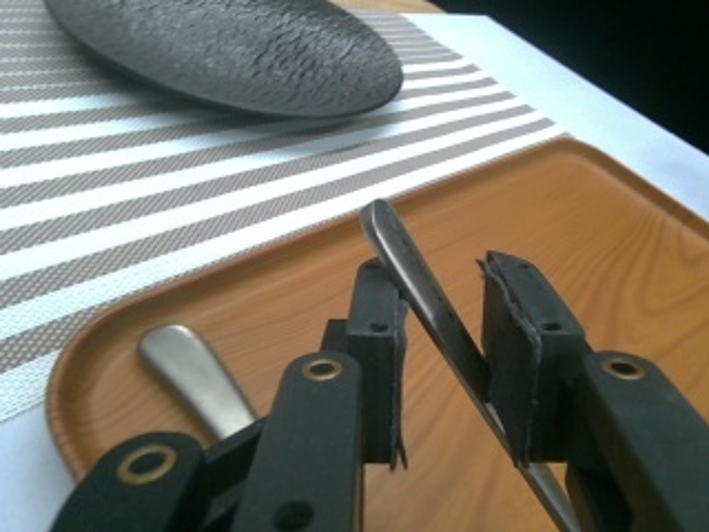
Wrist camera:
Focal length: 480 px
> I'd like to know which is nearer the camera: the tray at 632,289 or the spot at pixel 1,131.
the spot at pixel 1,131
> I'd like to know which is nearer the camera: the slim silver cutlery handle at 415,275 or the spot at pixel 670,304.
the slim silver cutlery handle at 415,275
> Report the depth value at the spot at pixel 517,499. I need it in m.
0.151 metres
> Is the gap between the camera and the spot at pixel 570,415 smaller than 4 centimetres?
no
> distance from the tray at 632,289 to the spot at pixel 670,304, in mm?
24 millimetres
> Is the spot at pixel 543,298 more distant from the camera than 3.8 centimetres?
yes
